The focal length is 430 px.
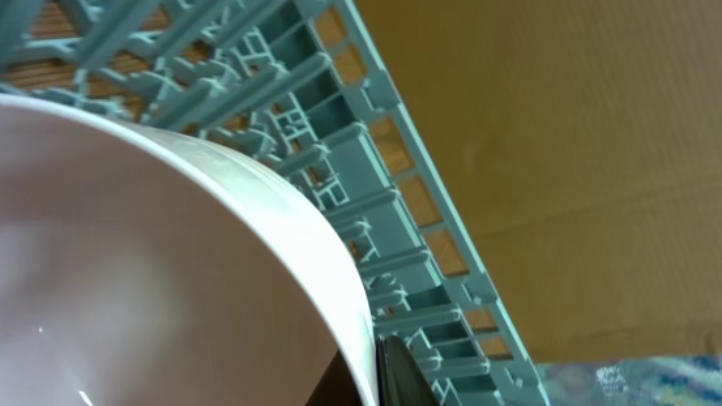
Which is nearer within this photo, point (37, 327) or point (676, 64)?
point (37, 327)

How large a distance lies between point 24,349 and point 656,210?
1.651 feet

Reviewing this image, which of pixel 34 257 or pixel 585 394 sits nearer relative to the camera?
pixel 34 257

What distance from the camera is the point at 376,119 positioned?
342 mm

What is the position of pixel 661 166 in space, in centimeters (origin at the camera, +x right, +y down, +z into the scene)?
(29.7, -3.6, 40.7)

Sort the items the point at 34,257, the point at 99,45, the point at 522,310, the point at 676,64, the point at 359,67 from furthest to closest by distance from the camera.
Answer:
the point at 522,310 → the point at 676,64 → the point at 359,67 → the point at 99,45 → the point at 34,257

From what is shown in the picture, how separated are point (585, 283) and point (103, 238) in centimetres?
50.3

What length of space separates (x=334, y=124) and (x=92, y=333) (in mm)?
258

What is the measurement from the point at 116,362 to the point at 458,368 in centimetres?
34.0

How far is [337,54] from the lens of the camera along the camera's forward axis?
33.6 cm

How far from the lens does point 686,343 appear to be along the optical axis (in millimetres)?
463

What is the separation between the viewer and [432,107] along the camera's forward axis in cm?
48.6

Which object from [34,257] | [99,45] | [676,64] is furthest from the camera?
[676,64]

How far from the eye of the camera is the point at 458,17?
1.431ft

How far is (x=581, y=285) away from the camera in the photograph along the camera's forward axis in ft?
1.607

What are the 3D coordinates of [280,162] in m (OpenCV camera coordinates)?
(-0.061, -0.031, 0.324)

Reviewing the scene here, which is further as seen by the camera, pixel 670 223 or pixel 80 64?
pixel 670 223

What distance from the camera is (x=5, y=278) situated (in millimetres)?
117

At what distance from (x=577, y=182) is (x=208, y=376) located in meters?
0.429

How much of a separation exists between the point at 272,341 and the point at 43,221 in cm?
7.1

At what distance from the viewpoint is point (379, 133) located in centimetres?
34.6

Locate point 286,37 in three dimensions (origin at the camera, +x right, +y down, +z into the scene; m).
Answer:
(-0.060, -0.136, 0.347)

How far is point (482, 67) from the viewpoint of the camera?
1.461ft
